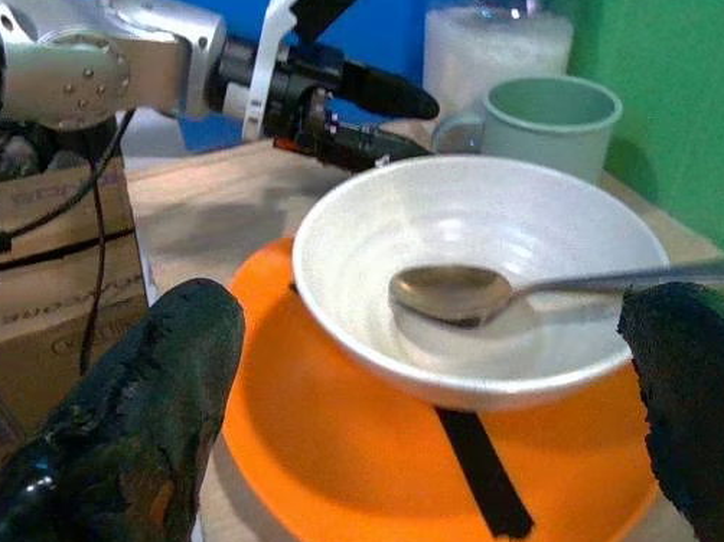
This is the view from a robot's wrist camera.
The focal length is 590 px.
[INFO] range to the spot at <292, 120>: 33.2 centimetres
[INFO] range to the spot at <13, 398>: 69.6 centimetres
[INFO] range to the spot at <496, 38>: 39.2 centimetres
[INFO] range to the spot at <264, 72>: 31.4 centimetres
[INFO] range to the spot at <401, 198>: 31.5 centimetres
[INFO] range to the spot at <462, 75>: 41.1 centimetres
